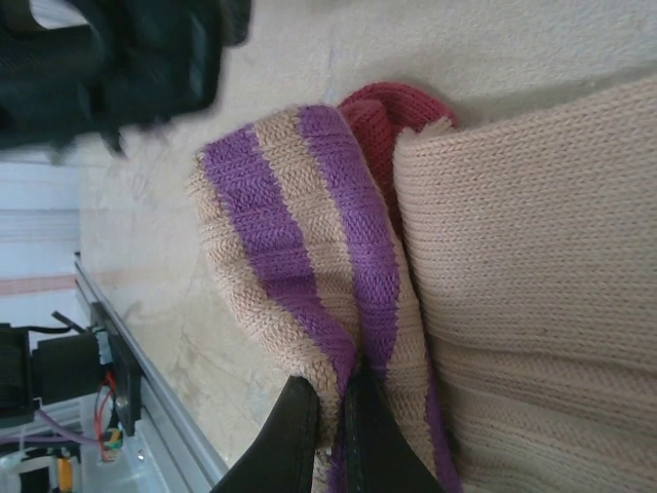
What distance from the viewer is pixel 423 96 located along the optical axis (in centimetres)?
9.4

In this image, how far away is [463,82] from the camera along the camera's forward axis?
0.303ft

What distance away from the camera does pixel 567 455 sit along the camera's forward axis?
0.230 feet

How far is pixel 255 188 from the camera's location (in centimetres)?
8.5

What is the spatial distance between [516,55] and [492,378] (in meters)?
0.07

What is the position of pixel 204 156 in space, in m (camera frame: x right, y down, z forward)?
(-0.025, -0.018, 0.084)

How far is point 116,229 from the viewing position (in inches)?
15.71

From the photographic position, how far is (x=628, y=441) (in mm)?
64

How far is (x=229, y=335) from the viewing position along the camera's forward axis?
200 millimetres

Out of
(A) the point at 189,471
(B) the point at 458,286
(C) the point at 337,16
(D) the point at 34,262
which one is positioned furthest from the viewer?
(D) the point at 34,262

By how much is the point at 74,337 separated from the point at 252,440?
31.4cm

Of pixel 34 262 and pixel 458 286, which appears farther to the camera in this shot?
pixel 34 262

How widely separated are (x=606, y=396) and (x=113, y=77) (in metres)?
0.09

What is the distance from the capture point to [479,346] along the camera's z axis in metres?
0.08

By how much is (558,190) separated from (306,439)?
0.188 ft

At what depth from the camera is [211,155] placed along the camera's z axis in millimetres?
84

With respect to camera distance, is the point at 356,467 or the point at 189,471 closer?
the point at 356,467

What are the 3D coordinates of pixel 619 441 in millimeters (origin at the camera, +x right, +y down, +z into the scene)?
(47, 32, 65)

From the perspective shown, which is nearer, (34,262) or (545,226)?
(545,226)

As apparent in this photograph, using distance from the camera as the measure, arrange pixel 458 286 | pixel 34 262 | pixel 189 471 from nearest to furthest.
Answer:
1. pixel 458 286
2. pixel 189 471
3. pixel 34 262

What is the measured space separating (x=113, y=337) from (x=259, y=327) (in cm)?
37.9

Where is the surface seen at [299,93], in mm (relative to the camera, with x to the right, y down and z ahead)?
(-10, -53, 143)

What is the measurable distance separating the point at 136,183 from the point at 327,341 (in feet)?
0.98
